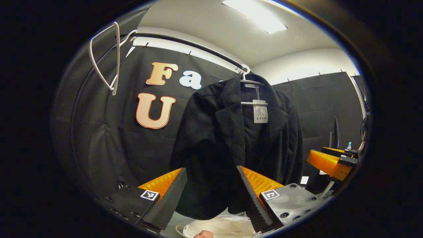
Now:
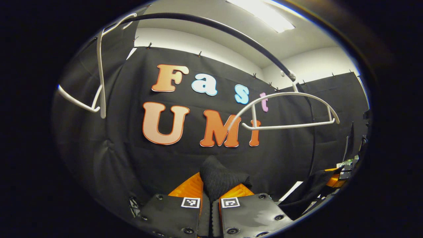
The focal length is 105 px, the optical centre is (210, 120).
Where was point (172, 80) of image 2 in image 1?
[163, 75]
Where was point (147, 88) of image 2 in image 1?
[142, 82]
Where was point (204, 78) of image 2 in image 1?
[191, 75]
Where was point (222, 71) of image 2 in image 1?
[208, 69]
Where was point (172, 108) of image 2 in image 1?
[161, 98]
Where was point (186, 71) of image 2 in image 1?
[176, 68]
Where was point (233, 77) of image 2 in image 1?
[218, 74]
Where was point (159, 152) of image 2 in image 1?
[148, 135]
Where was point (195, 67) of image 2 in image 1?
[183, 65]
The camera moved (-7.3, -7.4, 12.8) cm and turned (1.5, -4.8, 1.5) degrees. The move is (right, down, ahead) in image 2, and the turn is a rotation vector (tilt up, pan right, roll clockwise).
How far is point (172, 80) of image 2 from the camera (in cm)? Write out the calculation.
Match in image 1: (163, 75)
Lens distortion: too large to triangulate
Depth by eye ≈ 69.2 cm
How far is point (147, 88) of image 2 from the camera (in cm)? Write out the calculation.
Match in image 1: (142, 82)
Lens distortion: too large to triangulate
Depth by eye ≈ 59.7 cm
